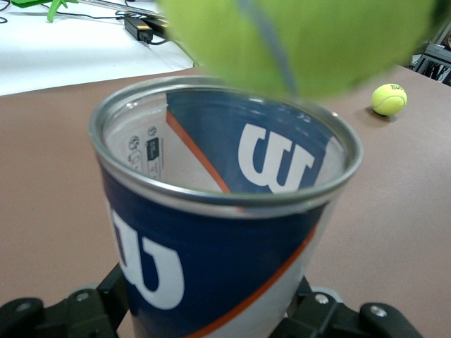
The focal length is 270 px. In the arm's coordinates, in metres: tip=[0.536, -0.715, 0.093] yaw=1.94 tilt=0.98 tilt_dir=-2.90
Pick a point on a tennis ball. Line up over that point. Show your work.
Tennis ball: at (303, 42)
Where the gripper would land: (195, 335)
Error right in the picture ≈ 0.018 m
Error up in the picture ≈ 0.023 m
Picture right, in the arm's axes = (cos(yaw), sin(yaw)) = (cos(1.94), sin(1.94)) = (-0.361, 0.933)
Picture up, in the arm's axes = (-sin(yaw), cos(yaw)) = (-0.933, -0.361)
Move = error right * picture right + error up * picture up = 0.018 * (-0.361, 0.933) + 0.023 * (-0.933, -0.361) = (-0.028, 0.008) m
New position = tip + move = (0.536, -0.715) + (-0.028, 0.008) = (0.508, -0.707) m
Length of the move = sqrt((-0.028)^2 + 0.008^2) = 0.029 m
Lined up already (within 0.02 m)? 0.029 >= 0.02, so no
